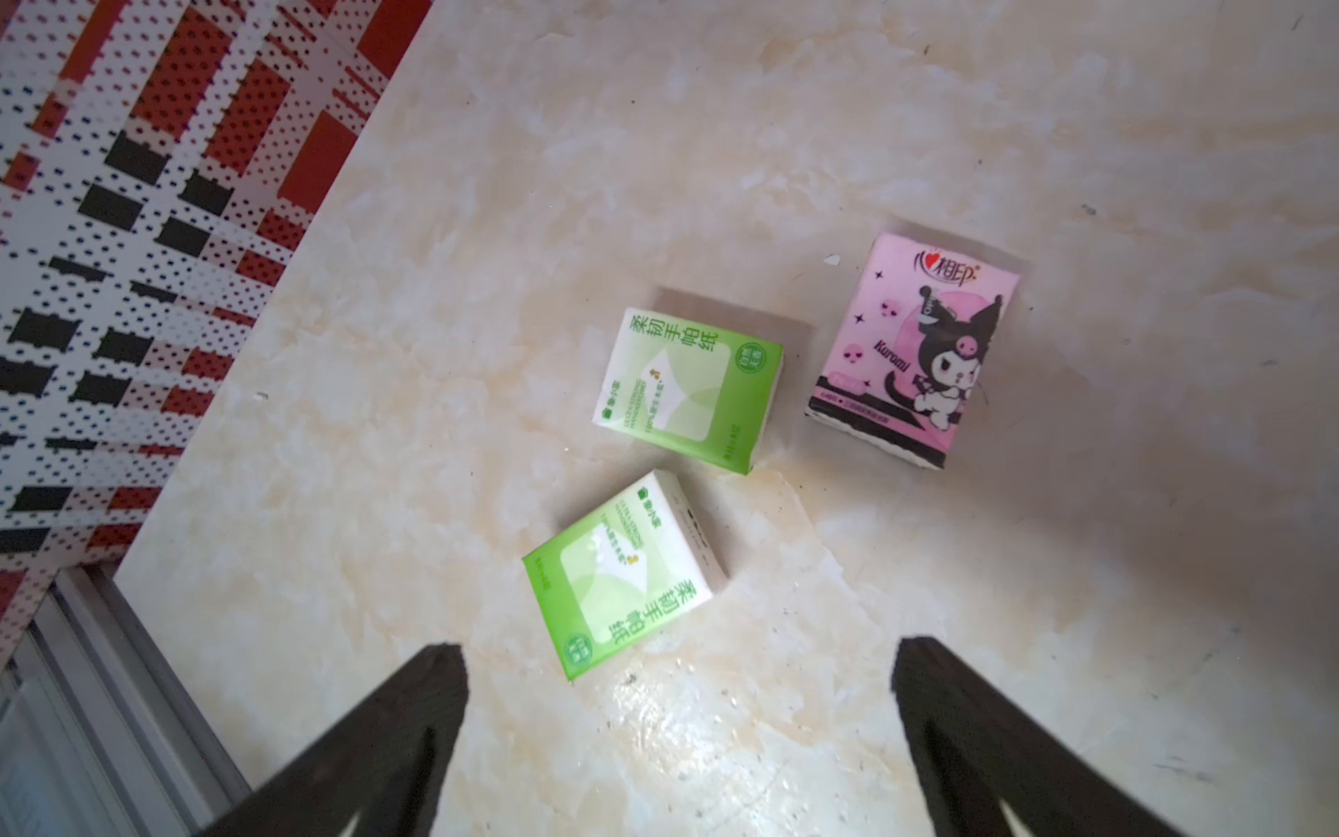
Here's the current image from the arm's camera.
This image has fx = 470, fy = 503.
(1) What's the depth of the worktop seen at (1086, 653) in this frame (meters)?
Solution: I'd say 0.17 m.
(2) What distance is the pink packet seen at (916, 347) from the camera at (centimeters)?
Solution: It's roughly 17 cm from the lens.
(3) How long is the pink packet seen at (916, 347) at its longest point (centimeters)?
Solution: Somewhere around 7 cm.
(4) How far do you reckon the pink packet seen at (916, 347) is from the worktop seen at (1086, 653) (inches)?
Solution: Roughly 5 in.
